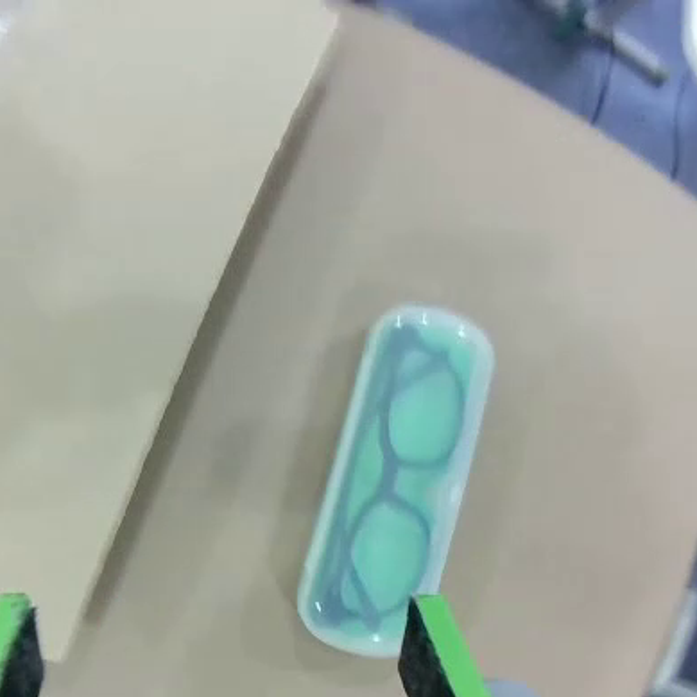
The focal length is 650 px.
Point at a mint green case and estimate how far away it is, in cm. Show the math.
Location: (378, 550)
Edge pixels: (350, 651), (445, 310)
Size in the image = √((445 − 350)² + (651 − 310)²) = 354 px
Real size ≈ 16.5 cm
Distance from the camera = focal length × real size / size in the image = 650 × 16.5 / 354 = 30.3 cm
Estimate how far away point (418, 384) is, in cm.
28.7
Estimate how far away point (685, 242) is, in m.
0.337
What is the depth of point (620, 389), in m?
0.322
